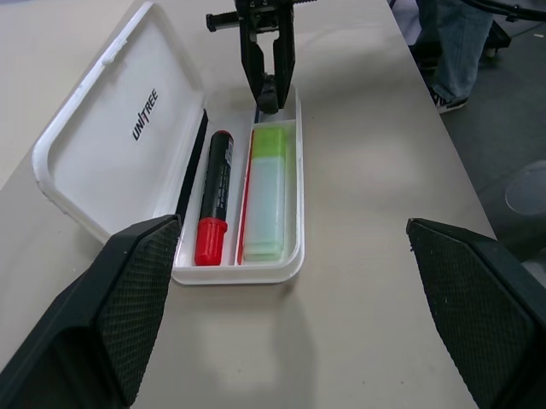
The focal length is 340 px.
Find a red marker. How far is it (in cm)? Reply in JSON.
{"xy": [213, 226], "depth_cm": 21.9}
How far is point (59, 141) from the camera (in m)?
0.15
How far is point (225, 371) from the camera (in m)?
0.18
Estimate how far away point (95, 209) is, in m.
0.17
